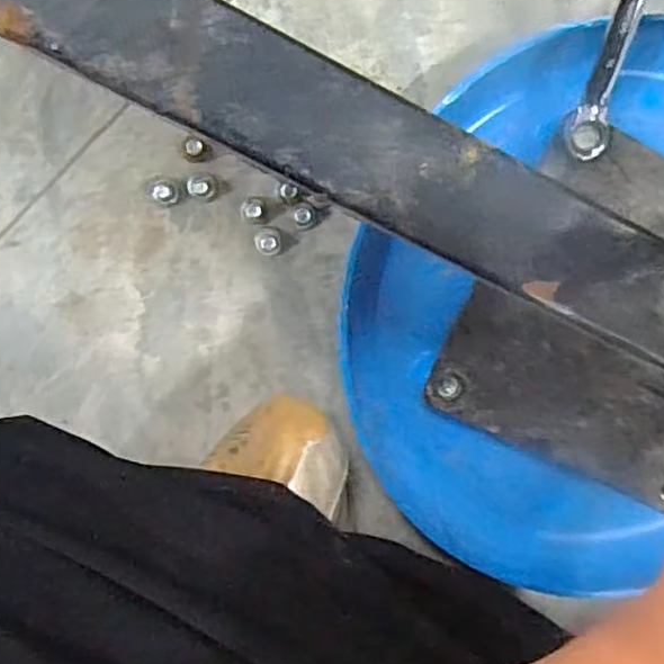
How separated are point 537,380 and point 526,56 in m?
0.161

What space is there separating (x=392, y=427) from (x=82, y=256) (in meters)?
0.183

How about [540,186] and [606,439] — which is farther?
[606,439]

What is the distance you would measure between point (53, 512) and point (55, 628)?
0.031m

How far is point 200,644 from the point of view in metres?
0.209

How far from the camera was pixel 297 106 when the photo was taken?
0.217 meters

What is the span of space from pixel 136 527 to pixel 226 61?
14.7 cm

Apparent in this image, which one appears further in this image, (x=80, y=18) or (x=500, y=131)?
(x=500, y=131)

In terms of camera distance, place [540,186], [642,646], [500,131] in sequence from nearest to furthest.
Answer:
[642,646] → [540,186] → [500,131]

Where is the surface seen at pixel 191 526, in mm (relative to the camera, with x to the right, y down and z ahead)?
(-46, 63, 229)

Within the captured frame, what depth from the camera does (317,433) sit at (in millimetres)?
307

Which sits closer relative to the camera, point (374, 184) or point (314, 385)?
point (374, 184)

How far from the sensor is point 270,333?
367 millimetres

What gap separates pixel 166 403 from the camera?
36.4 centimetres

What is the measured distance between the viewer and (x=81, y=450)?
0.224 m

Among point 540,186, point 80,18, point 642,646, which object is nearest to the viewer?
point 642,646

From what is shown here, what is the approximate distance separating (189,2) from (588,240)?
0.495 feet

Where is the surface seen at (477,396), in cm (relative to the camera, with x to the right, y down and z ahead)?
(7.5, 3.3, 36.0)

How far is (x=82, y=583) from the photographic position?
0.192 metres

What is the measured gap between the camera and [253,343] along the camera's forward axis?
36.7 cm

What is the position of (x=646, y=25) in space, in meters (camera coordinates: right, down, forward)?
(0.153, -0.149, 0.335)

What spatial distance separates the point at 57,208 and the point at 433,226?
20.8 centimetres

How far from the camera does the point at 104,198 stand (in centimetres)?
34.7
